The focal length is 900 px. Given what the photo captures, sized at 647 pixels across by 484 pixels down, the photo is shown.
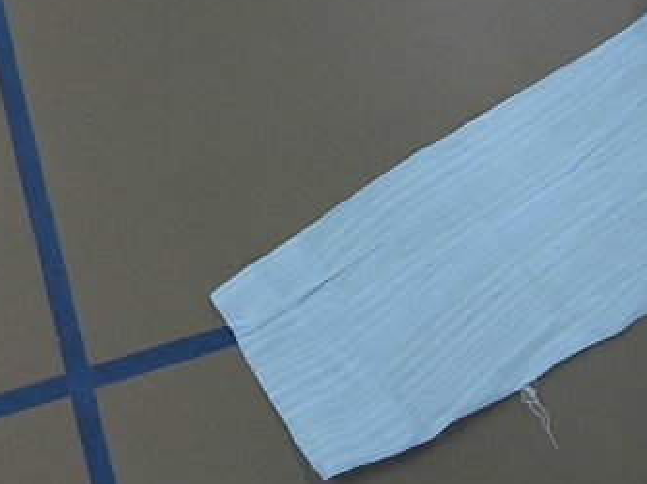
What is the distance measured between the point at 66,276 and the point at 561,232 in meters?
0.234

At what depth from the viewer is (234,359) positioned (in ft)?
1.372

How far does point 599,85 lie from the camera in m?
0.454

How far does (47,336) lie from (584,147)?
10.68 inches

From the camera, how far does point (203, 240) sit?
1.398 ft

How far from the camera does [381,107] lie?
444 millimetres

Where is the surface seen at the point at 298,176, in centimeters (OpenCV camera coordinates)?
(-1.2, -3.2, 43.5)

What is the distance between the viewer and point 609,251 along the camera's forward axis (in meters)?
0.439

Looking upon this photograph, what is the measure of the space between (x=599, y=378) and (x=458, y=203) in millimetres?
108

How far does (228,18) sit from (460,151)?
133mm

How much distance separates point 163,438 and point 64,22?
0.662 ft

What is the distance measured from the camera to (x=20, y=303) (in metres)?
0.415

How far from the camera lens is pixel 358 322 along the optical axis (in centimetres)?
42.3

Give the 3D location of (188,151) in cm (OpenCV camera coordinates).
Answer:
(-6.4, -4.3, 43.3)

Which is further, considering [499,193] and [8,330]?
[499,193]

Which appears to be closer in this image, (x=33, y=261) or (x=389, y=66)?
(x=33, y=261)

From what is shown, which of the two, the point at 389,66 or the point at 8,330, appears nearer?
the point at 8,330

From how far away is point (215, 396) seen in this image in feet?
1.361

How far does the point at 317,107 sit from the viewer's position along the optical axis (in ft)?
1.447

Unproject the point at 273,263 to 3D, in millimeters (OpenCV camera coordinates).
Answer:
(-23, 10, 426)

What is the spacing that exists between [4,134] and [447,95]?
21.1 centimetres
